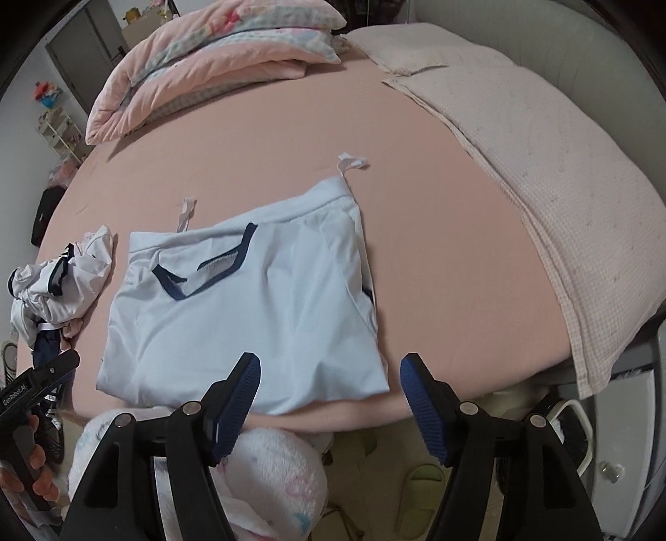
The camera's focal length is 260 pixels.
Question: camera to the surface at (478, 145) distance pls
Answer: About 31.6 centimetres

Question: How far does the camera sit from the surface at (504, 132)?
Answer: About 28.1 centimetres

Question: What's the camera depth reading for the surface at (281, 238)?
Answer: About 23.5 centimetres

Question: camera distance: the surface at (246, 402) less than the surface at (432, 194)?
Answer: Yep

